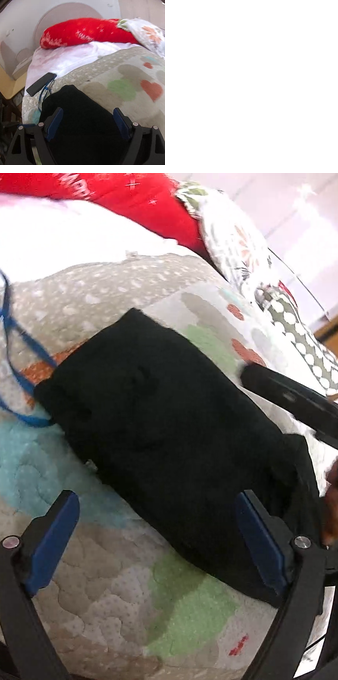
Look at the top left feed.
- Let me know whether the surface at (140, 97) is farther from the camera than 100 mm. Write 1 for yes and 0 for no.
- 1
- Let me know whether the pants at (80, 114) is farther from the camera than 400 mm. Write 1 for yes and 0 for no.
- 0
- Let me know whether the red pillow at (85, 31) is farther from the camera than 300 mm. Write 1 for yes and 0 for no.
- 1
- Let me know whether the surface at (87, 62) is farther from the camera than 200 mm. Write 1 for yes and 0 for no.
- 1
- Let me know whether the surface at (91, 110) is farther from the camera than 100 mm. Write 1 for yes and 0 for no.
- 1
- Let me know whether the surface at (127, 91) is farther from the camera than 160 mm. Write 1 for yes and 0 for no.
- 1
